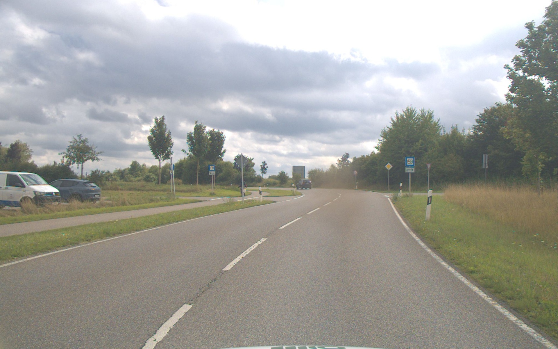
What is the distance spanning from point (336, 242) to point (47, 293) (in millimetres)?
6315

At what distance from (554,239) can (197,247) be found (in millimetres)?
8569

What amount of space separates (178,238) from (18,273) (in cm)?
448

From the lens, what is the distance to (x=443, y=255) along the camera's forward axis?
925cm

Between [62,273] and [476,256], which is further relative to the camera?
[476,256]

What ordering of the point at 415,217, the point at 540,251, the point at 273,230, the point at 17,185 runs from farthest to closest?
the point at 17,185 > the point at 415,217 > the point at 273,230 > the point at 540,251

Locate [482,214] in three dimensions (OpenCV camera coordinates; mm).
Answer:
(7817, 1604, 18433)

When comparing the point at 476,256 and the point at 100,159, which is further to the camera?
the point at 100,159

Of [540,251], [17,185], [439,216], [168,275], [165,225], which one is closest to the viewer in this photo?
[168,275]

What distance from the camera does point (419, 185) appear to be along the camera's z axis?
5185cm

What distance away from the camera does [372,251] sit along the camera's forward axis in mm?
9537

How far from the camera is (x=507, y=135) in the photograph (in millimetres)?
23479

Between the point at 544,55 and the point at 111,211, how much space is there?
19874mm

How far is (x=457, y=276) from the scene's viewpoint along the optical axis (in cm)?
730

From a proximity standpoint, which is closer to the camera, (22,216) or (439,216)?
(439,216)

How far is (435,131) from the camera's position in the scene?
57.6m

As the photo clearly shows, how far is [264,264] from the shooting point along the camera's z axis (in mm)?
8016

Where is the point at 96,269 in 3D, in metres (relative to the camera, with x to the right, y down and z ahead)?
(-2.96, 1.47, 7.41)

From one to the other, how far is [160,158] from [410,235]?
43186 millimetres

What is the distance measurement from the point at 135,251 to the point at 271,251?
105 inches

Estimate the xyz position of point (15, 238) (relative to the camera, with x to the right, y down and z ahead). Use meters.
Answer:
(-7.26, 1.72, 12.70)

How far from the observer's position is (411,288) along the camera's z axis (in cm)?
645

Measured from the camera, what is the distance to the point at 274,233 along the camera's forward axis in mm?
12246
